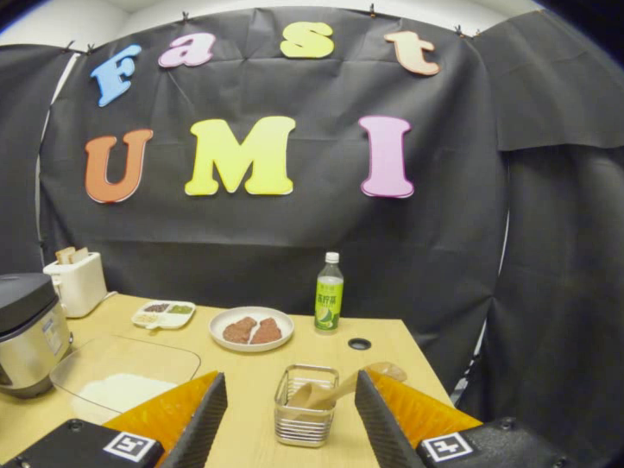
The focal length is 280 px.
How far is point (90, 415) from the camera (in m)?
0.290
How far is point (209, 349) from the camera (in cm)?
56.6
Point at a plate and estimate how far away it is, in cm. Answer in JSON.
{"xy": [259, 313], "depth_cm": 73.0}
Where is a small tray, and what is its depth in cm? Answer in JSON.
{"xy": [167, 319], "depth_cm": 67.1}
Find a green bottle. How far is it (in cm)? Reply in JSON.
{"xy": [328, 287], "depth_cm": 63.3}
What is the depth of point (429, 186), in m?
0.761
